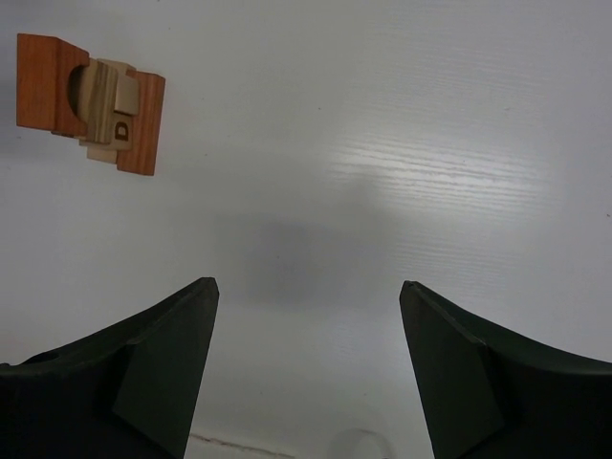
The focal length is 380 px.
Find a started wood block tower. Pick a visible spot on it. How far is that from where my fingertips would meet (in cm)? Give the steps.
Where the fingertips would meet: pixel (305, 289), depth ≈ 14.9 cm
Started wood block tower: pixel (100, 102), depth ≈ 28.4 cm
Forward = object depth − fingertip depth = 28.4 − 14.9 = 13.5 cm
Right of the fingertips ≈ -15.9 cm
Down from the fingertips ≈ -12.2 cm
Distance = √(forward² + right² + down²) = √(13.5² + (-15.9)² + (-12.2)²) = 24.2 cm
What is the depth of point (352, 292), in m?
0.341
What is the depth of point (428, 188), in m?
0.319
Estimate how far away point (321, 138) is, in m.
0.326
